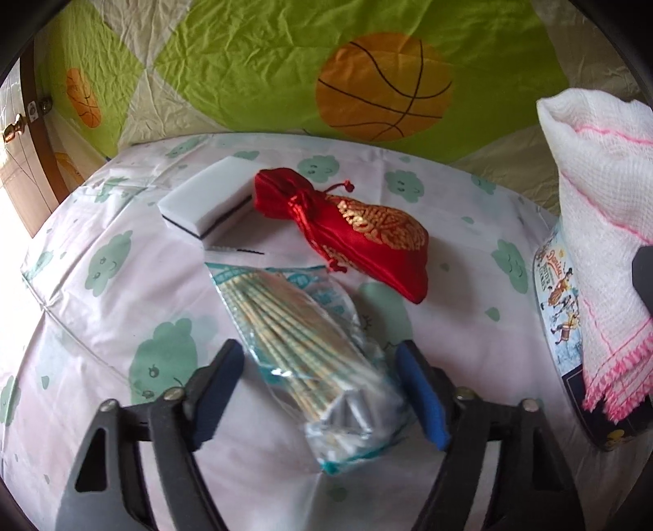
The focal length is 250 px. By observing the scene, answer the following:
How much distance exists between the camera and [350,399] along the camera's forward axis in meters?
0.075

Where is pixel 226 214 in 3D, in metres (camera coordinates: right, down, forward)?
(-0.068, -0.047, 0.169)

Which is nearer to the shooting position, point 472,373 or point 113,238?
point 472,373

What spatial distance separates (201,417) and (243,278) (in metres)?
0.066

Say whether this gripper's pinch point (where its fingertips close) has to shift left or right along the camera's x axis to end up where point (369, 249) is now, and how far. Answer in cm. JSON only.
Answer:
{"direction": "right", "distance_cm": 2.6}

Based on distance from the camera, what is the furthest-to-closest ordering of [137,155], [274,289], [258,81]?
1. [137,155]
2. [258,81]
3. [274,289]

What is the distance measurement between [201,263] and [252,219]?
2.08 inches

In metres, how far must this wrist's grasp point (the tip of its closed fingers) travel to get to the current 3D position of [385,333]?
0.037

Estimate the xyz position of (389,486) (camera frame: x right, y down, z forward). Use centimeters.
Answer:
(3.3, 9.5, 8.2)

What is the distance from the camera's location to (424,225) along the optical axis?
0.196 meters

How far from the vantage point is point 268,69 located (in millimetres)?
201

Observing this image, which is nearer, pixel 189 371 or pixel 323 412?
pixel 323 412

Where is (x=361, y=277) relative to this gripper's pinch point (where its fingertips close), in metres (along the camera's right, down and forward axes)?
(0.027, -0.036, 0.025)

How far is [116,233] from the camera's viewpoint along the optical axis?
17.3cm

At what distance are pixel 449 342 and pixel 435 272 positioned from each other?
54 millimetres

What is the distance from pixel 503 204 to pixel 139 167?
48.4 cm

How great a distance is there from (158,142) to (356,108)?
0.328 m

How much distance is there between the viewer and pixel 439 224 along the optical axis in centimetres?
20.0

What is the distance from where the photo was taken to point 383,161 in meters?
0.268

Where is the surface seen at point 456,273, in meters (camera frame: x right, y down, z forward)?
(0.102, -0.005, 0.164)

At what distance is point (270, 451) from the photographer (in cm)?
9.2

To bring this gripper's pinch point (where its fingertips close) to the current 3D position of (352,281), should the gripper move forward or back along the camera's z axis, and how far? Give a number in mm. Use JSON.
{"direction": "forward", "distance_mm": 23}

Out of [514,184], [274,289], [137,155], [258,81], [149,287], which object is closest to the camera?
[274,289]

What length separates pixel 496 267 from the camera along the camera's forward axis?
0.561ft

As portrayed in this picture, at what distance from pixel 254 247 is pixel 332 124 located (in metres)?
0.202

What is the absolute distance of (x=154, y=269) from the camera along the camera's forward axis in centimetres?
15.1

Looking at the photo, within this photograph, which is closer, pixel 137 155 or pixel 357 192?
pixel 357 192
